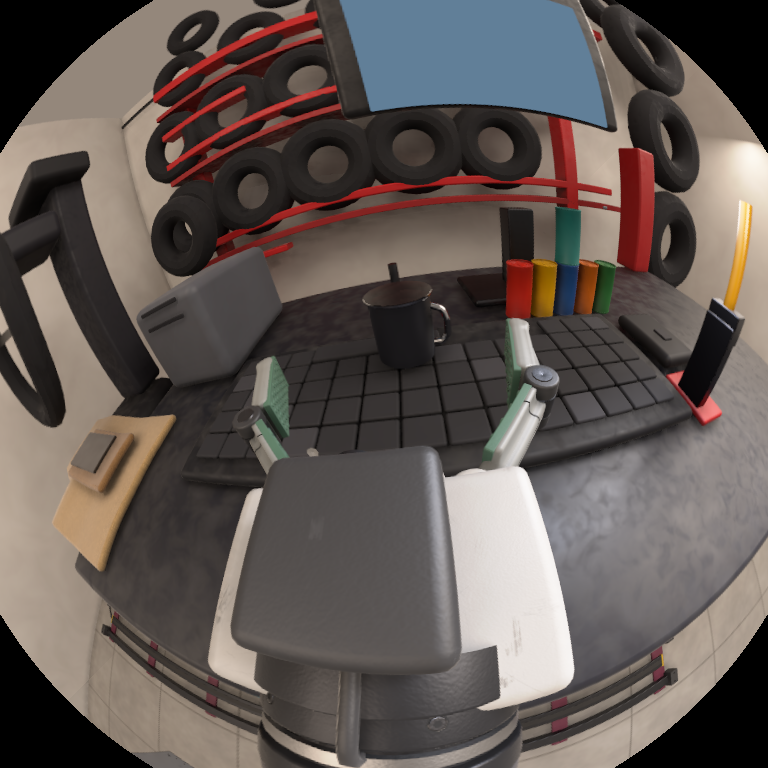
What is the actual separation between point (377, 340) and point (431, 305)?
93 millimetres

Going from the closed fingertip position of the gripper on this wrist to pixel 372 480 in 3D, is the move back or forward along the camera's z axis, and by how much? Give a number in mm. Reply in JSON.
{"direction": "back", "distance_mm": 118}

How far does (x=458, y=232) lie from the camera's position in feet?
5.511

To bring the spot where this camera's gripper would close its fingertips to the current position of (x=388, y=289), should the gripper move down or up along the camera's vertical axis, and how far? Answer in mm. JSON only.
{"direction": "up", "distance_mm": 120}

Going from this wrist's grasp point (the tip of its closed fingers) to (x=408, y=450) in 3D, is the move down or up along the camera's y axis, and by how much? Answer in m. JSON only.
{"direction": "down", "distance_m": 0.029}

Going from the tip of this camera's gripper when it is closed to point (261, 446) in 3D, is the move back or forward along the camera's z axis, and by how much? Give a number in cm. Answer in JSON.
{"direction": "back", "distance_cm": 5.2}

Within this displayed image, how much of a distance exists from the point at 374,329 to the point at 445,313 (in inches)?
4.06

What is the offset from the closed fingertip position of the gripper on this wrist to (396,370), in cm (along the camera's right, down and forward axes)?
(1.6, -0.2, 25.1)

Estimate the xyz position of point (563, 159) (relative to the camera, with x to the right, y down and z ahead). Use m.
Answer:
(1.092, -1.366, 0.968)

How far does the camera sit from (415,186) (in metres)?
1.199

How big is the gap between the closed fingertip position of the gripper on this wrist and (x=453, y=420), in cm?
18.3

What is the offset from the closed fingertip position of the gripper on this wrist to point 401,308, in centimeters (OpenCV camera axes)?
(1.9, -7.7, 17.5)

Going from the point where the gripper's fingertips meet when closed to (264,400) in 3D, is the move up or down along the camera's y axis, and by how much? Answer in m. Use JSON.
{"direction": "down", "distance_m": 0.027}

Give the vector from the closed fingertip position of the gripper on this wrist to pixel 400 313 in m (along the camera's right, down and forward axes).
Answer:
(0.018, -0.071, 0.179)

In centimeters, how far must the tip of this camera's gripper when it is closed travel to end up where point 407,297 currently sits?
20.9

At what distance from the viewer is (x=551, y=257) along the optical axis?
172.1 centimetres

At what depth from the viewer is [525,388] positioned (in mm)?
96

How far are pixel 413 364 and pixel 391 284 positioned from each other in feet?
0.422

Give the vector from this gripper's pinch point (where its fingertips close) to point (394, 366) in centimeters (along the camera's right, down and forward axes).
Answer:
(1.2, -0.7, 23.9)

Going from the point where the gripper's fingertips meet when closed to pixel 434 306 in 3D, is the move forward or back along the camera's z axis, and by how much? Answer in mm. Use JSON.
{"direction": "forward", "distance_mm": 202}
